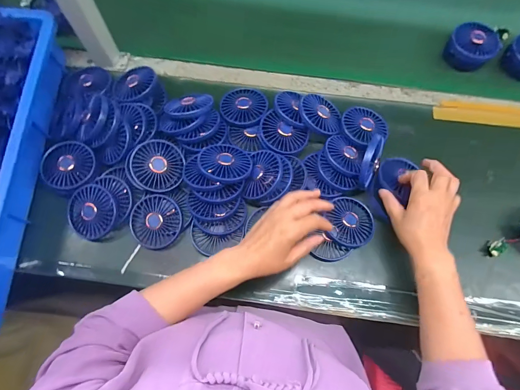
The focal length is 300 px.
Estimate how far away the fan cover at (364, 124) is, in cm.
53.2
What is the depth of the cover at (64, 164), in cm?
50.1
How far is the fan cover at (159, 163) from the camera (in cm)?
50.2
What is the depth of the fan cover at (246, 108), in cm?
55.1
